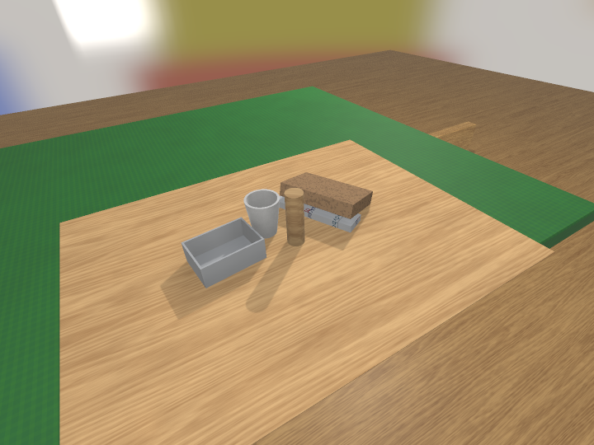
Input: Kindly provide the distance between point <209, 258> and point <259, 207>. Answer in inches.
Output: 3.7
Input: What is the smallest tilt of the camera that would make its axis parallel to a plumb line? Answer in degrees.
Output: 53
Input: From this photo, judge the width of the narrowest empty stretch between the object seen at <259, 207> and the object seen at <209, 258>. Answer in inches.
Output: 0.3
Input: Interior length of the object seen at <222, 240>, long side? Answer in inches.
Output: 3.0
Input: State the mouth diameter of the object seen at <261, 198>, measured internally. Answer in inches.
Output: 1.6
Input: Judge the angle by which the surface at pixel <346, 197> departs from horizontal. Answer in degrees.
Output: 13
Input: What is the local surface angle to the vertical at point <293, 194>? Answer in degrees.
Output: 88
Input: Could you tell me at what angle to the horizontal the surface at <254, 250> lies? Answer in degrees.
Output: 90
